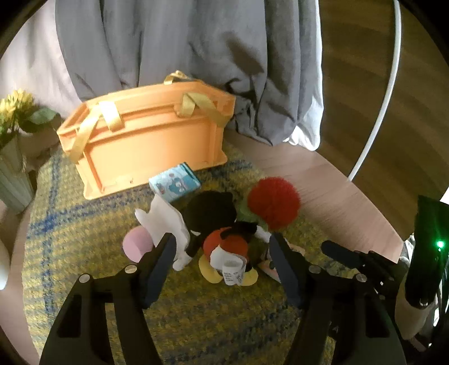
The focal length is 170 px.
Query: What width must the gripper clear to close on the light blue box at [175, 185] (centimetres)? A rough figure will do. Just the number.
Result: 7
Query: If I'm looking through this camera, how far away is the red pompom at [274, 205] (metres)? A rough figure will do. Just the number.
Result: 0.21
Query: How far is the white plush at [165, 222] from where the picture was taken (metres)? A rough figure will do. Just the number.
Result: 0.22
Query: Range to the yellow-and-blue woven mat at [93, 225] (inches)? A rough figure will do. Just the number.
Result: 8
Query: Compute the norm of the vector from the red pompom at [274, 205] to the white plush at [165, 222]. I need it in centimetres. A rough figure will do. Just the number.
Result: 14
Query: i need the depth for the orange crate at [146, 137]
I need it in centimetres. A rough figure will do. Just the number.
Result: 24
